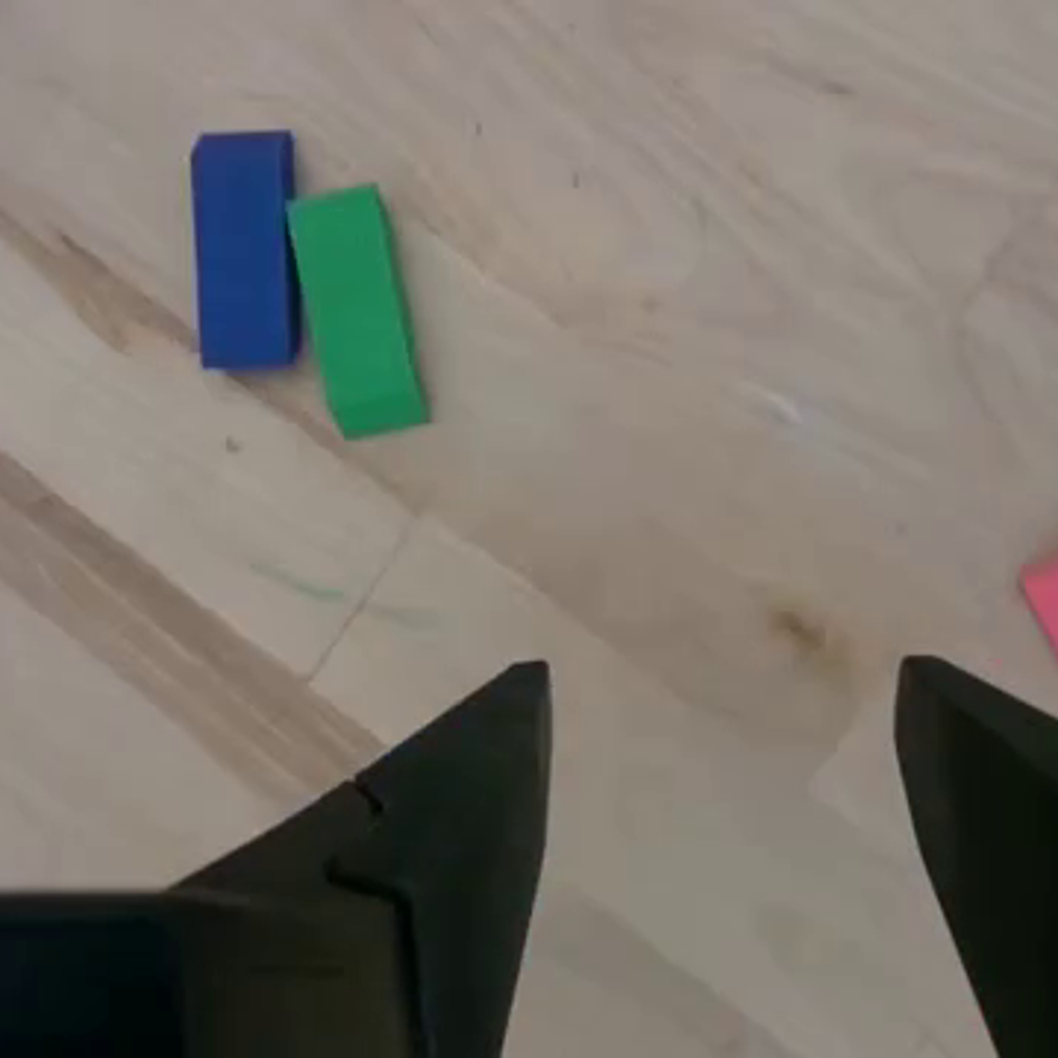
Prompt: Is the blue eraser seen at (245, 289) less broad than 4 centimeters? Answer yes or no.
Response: yes

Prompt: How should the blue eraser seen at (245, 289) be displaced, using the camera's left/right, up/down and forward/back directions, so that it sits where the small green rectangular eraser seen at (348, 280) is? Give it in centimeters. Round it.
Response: 2 centimeters right / 0 centimeters up / 0 centimeters back

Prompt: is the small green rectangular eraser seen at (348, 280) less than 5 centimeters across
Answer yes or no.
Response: yes

